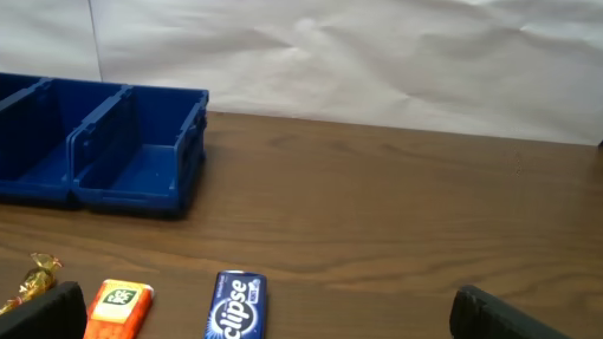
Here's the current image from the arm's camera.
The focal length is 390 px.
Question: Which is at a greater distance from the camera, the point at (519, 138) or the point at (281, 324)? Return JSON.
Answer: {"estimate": "point at (519, 138)"}

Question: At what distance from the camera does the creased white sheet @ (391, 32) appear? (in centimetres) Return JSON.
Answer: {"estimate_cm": 55.3}

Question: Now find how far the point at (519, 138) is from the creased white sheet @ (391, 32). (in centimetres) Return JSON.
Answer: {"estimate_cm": 28.4}

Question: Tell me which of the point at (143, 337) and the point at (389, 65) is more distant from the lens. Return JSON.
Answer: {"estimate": "point at (389, 65)"}

